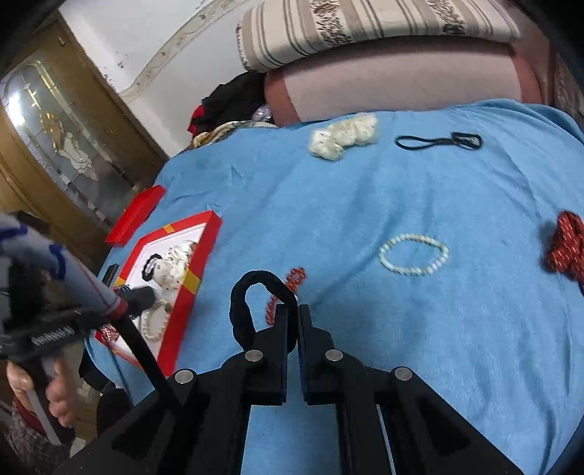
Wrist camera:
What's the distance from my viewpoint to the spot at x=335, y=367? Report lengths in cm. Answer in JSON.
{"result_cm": 7}
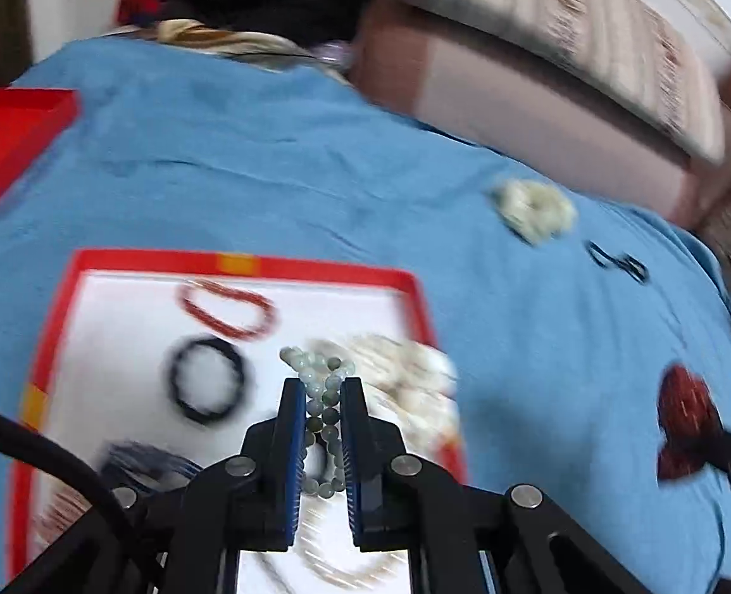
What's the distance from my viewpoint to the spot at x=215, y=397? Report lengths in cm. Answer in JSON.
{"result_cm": 22}
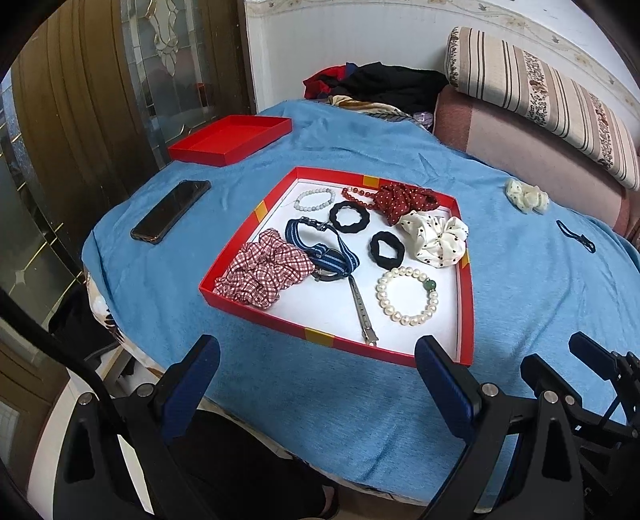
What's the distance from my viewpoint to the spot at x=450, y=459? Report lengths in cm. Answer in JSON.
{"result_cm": 14}
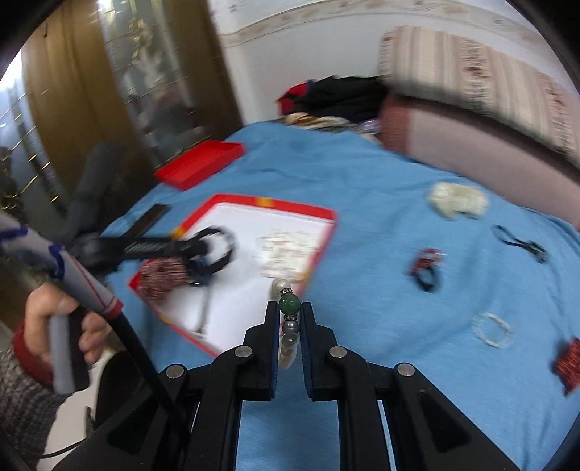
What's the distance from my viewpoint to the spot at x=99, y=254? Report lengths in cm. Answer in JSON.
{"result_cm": 11}
